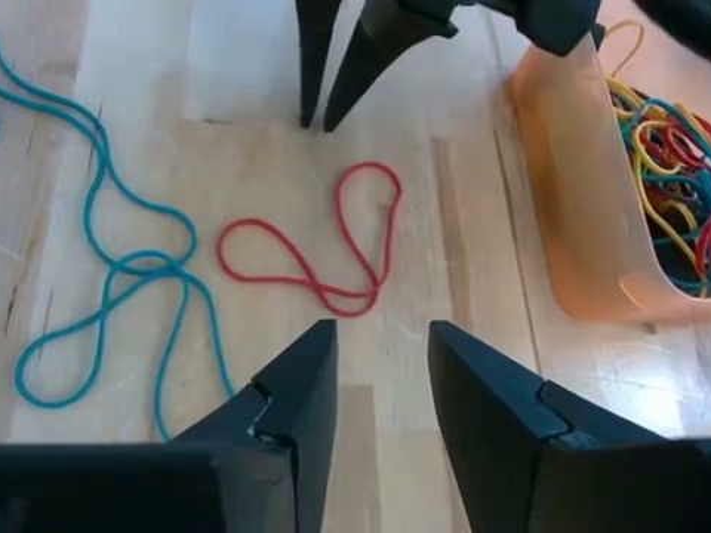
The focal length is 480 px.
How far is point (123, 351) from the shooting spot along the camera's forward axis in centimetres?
18.2

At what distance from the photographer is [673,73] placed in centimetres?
31.8

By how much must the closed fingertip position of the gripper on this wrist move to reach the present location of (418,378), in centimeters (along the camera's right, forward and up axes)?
(1.9, 10.8, -3.2)

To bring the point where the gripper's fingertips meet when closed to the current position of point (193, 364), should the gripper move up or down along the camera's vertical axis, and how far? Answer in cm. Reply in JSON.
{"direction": "down", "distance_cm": 2.1}

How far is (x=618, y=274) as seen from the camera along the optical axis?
215 millimetres

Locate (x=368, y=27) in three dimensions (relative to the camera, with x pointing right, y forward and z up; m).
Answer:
(0.006, 0.217, 0.108)

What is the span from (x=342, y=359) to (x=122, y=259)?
0.326 ft

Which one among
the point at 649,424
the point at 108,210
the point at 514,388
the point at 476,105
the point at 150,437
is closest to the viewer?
the point at 514,388

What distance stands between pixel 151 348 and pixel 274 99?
5.33 inches

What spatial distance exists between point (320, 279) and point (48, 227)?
11.2 centimetres

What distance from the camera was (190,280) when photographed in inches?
7.83

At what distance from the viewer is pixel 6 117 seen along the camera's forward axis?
0.645 feet

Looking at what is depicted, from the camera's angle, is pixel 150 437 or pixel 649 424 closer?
pixel 150 437

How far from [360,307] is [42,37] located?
18.9 centimetres

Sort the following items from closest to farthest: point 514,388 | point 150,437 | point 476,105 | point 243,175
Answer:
point 514,388, point 150,437, point 243,175, point 476,105

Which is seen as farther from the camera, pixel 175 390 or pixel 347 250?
pixel 347 250

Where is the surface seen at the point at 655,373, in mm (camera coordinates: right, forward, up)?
(164, 264, -59)

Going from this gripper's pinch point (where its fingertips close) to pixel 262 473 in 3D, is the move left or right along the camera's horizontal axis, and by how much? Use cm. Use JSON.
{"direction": "left", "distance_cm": 1.6}

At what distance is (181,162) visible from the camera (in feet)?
0.707

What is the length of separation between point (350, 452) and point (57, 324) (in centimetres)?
12.3

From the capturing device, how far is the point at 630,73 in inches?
12.79

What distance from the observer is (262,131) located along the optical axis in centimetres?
23.5

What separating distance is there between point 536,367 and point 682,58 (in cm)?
23.2

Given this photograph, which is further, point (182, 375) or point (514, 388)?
point (182, 375)

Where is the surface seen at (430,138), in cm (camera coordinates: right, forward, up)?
(4.2, 26.9, 7.1)

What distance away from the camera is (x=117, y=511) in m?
0.035

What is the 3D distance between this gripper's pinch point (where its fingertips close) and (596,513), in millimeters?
61
